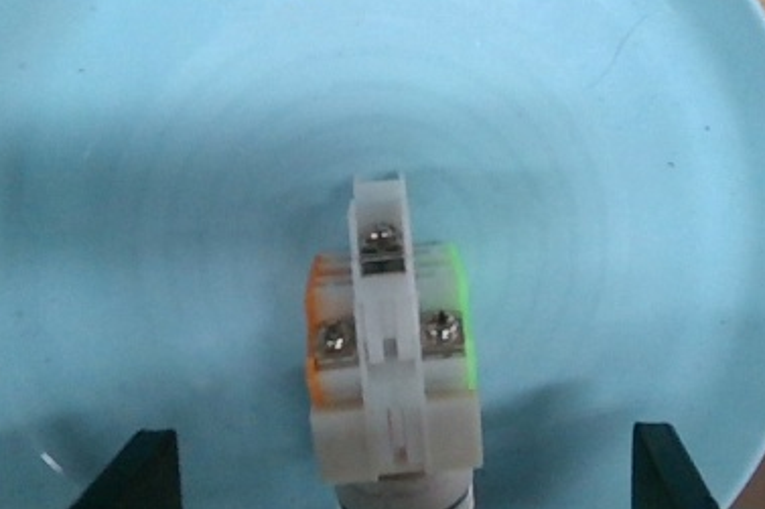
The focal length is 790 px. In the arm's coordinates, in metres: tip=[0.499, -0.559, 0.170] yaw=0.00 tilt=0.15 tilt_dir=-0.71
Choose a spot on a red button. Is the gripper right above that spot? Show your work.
Red button: pixel (390, 386)
Spot straight below the gripper: (409, 445)
Offset right in the picture: about -0.004 m
Offset up in the picture: about 0.026 m
Picture right, in the arm's axes = (cos(yaw), sin(yaw)) = (cos(0.00), sin(0.00)) = (1.000, 0.000)
Picture up, in the arm's axes = (-sin(yaw), cos(yaw)) = (0.000, 1.000)
Move = offset right * picture right + offset up * picture up = -0.004 * (1.000, 0.000) + 0.026 * (0.000, 1.000) = (-0.004, 0.026) m
Goal = tip + move = (0.499, -0.559) + (-0.004, 0.026) = (0.495, -0.533) m
Distance to move = sqrt((-0.004)^2 + 0.026^2) = 0.026 m
Lined up (within 0.02 m)? 0.026 >= 0.02, so no
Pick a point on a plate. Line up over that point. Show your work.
Plate: pixel (108, 122)
Spot straight below the gripper: (409, 445)
Offset right in the picture: about -0.059 m
Offset up in the picture: about 0.068 m
Picture right, in the arm's axes = (cos(yaw), sin(yaw)) = (cos(0.00), sin(0.00)) = (1.000, 0.000)
Picture up, in the arm's axes = (-sin(yaw), cos(yaw)) = (0.000, 1.000)
Move = offset right * picture right + offset up * picture up = -0.059 * (1.000, 0.000) + 0.068 * (0.000, 1.000) = (-0.059, 0.068) m
Goal = tip + move = (0.499, -0.559) + (-0.059, 0.068) = (0.440, -0.491) m
Distance to move = sqrt((-0.059)^2 + 0.068^2) = 0.090 m
Already lined up (within 0.02 m)? 0.090 >= 0.02, so no
